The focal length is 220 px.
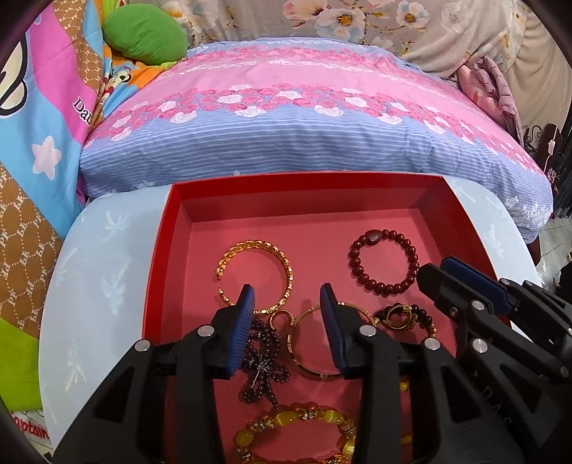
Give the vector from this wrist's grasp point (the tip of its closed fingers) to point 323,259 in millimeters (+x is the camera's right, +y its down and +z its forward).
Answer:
(30, -13, 41)

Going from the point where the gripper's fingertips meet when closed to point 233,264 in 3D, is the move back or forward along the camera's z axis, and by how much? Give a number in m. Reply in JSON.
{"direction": "forward", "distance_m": 0.037}

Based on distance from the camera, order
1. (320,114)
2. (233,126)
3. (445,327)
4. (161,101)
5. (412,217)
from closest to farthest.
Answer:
(445,327) → (412,217) → (233,126) → (320,114) → (161,101)

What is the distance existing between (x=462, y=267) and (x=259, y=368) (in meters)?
0.140

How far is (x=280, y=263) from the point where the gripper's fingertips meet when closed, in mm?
41

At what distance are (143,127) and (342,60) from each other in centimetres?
59.2

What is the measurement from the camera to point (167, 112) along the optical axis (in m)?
0.256

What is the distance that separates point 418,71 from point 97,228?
117.6cm

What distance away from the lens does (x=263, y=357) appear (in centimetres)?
12.2

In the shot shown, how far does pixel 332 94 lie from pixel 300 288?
30.6 centimetres

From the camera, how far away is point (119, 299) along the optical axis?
0.144 metres

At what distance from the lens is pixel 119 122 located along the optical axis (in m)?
0.256

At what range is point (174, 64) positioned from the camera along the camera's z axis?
0.471 m

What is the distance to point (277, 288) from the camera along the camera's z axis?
6.19 inches

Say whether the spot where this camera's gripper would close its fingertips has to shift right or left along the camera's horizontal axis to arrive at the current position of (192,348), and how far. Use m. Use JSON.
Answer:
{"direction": "left", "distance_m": 0.033}

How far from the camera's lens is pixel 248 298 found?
0.344ft

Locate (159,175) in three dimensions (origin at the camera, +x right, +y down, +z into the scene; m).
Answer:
(-0.168, -0.076, 0.250)

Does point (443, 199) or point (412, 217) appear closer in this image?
point (443, 199)

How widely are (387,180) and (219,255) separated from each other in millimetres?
152

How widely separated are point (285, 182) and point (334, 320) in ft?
0.356

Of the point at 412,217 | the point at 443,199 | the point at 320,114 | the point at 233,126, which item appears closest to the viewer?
the point at 443,199

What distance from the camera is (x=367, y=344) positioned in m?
0.068

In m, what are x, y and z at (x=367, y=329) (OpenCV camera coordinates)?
(0.031, 0.038, 0.075)

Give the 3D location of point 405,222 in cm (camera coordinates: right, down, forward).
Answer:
(11.7, -0.9, 19.4)

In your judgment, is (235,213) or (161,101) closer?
(235,213)

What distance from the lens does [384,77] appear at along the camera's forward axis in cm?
43.6

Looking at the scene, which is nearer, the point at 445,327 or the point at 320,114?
the point at 445,327
